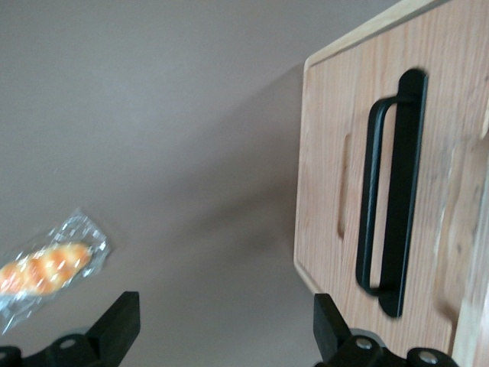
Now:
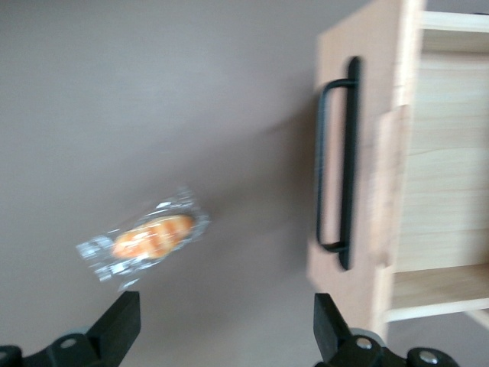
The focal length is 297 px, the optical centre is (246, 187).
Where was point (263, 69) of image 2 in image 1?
[168, 75]
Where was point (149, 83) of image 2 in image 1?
[25, 92]
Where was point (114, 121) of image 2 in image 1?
out of view
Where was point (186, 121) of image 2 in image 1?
[75, 136]
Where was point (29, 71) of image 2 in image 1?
out of view
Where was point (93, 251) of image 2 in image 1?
out of view
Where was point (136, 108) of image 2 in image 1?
[11, 120]
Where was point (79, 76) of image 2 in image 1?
out of view
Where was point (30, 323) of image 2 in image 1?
out of view
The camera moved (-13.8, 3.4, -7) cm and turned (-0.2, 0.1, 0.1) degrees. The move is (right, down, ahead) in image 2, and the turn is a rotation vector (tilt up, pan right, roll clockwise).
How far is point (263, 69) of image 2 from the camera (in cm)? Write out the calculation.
In image 1: (168, 75)
Lens distortion: small
Without the rotation = (168, 75) rotated by (0.2, -0.1, -0.1) degrees = (167, 74)
Disparity in x = 167 - 263 = -96 px
Pixels from centre = 167 - 246 = -79 px
Depth = (focal length * move right - pixels from centre * move ahead) / disparity = (297 * (-13.8) - (-79) * (-7)) / (-96) = (-4098.6 - 553) / (-96) = -4651.6 / (-96) = 48.5 cm
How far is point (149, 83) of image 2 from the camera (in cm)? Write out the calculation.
In image 1: (25, 92)
Lens distortion: small
Without the rotation = (25, 92) rotated by (0.2, -0.1, -0.1) degrees = (24, 91)
Disparity in x = 24 - 149 = -125 px
Pixels from centre = 24 - 246 = -222 px
Depth = (focal length * move right - pixels from centre * move ahead) / disparity = (297 * (-13.8) - (-222) * (-7)) / (-125) = (-4098.6 - 1554) / (-125) = -5652.6 / (-125) = 45.2 cm
